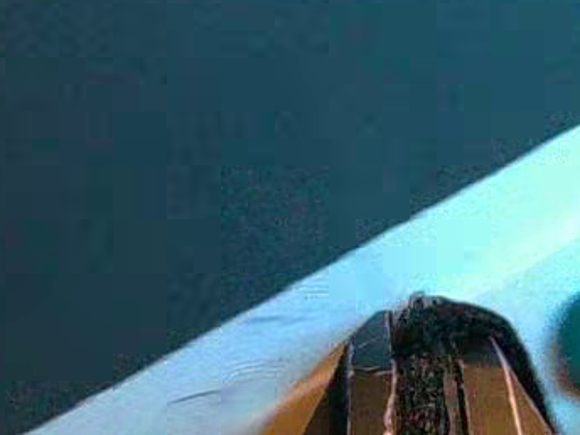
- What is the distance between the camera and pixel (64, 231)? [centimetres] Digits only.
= 11.8
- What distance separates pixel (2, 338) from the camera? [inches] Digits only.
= 4.7
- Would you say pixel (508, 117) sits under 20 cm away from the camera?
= yes
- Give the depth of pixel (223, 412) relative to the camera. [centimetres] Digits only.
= 12.4
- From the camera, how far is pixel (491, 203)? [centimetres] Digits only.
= 12.5
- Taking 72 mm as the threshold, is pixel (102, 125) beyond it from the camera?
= yes
